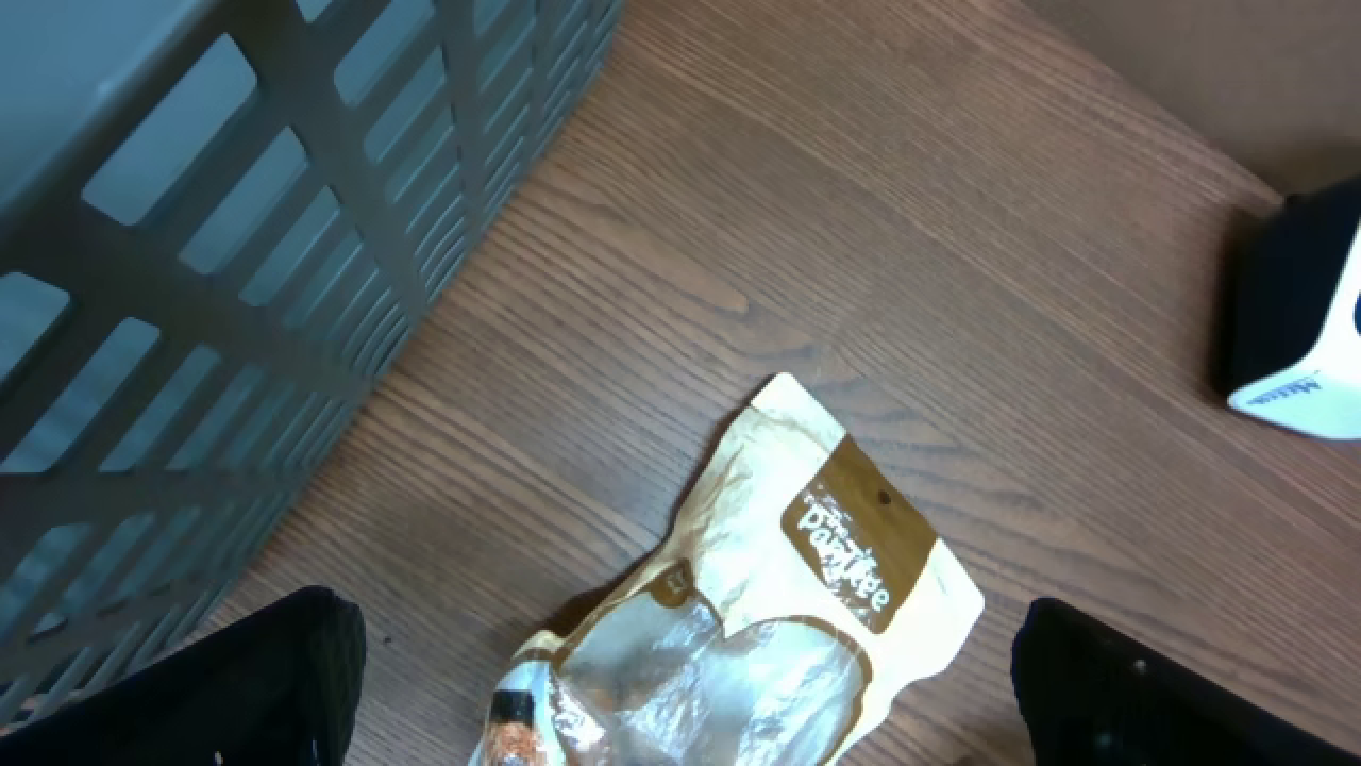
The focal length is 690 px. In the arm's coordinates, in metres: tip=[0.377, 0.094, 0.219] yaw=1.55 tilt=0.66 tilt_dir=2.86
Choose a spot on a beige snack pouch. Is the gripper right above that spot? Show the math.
Beige snack pouch: pixel (800, 603)
Spot straight below the gripper: (579, 543)
Error right in the picture: about 0.092 m
Error up in the picture: about -0.023 m
Picture right, in the arm's axes = (cos(yaw), sin(yaw)) = (cos(1.55), sin(1.55)) = (0.021, 1.000)
Picture up, in the arm's axes = (-sin(yaw), cos(yaw)) = (-1.000, 0.021)
Move = error right * picture right + error up * picture up = 0.092 * (0.021, 1.000) + (-0.023) * (-1.000, 0.021) = (0.025, 0.092) m
Target = tip + move = (0.377, 0.094) + (0.025, 0.092) = (0.402, 0.186) m
Length of the move = sqrt(0.025^2 + 0.092^2) = 0.095 m
Lined up (within 0.02 m)? 0.095 >= 0.02, so no
